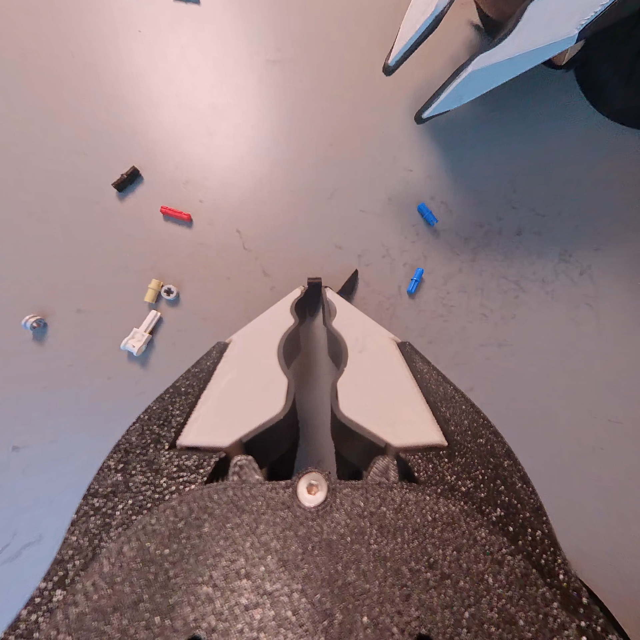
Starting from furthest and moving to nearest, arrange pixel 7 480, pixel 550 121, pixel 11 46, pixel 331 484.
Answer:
pixel 550 121, pixel 11 46, pixel 7 480, pixel 331 484

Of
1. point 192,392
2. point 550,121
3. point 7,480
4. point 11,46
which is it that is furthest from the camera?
point 550,121

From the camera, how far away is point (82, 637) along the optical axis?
3.6cm

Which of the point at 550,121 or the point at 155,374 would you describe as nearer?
the point at 155,374

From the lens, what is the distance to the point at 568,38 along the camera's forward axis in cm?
11.1

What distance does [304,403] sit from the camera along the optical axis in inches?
5.81

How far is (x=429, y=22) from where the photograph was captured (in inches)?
4.40

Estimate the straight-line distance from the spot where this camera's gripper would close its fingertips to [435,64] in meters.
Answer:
0.18

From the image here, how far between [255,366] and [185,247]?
0.10 m

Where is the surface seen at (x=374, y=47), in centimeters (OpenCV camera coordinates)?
(3.6, -18.2, 18.0)

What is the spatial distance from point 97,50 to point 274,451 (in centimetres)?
23.3

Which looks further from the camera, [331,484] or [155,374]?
[155,374]

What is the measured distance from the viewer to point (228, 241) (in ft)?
0.50

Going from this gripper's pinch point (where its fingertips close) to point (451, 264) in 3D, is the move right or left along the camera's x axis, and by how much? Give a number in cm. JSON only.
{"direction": "right", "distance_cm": 8.4}

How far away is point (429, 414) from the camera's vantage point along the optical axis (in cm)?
7.2

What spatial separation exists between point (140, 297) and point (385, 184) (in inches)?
6.18

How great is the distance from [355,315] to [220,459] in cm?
7.2

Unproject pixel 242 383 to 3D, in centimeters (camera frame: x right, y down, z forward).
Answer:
(-2.3, 1.9, 8.0)

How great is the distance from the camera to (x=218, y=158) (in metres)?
0.16

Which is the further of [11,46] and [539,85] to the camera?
[539,85]

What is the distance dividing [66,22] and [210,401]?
233mm

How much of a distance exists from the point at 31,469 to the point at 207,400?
12.4cm

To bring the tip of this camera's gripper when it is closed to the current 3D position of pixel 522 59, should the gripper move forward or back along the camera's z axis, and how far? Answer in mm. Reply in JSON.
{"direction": "back", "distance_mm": 37}

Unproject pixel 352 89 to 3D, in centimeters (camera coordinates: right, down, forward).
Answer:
(2.1, -14.9, 17.4)

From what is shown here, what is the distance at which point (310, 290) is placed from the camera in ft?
0.49

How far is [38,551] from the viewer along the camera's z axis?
12.2 centimetres

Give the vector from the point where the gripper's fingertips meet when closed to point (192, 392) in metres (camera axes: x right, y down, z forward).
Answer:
(-0.037, 0.035, -0.076)
